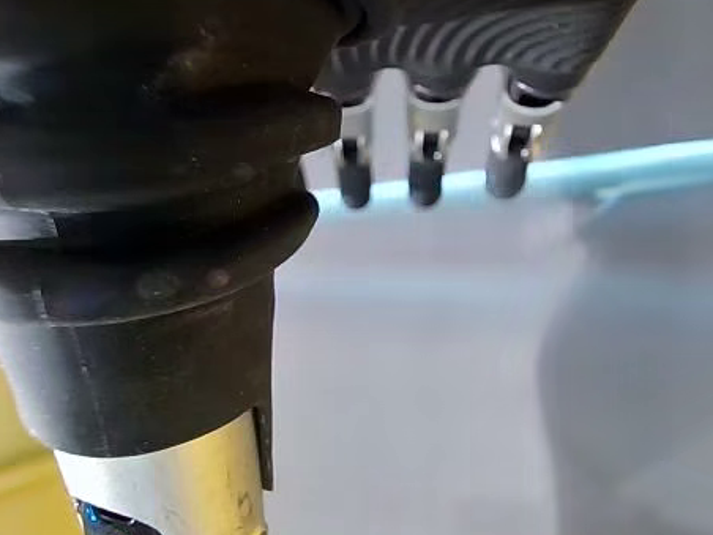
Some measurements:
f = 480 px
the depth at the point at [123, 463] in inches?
3.0 inches
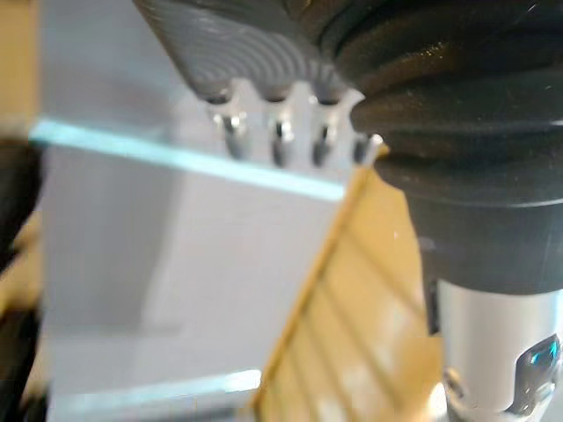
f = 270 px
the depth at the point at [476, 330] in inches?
3.4 inches
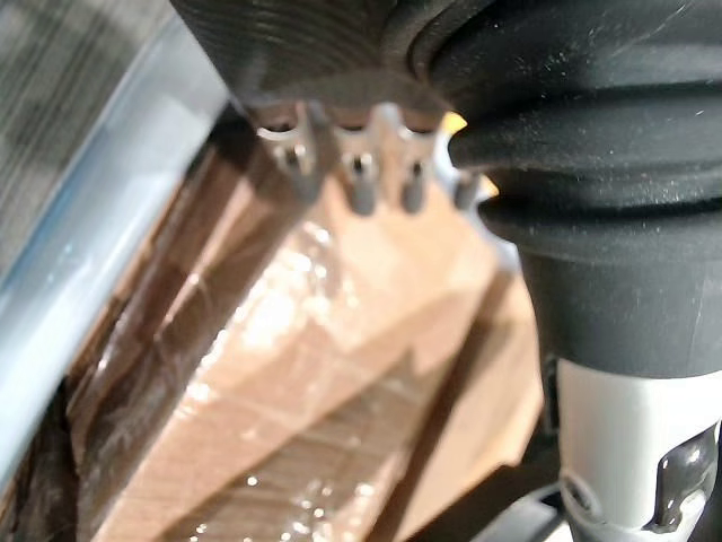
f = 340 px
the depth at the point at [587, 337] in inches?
2.1 inches
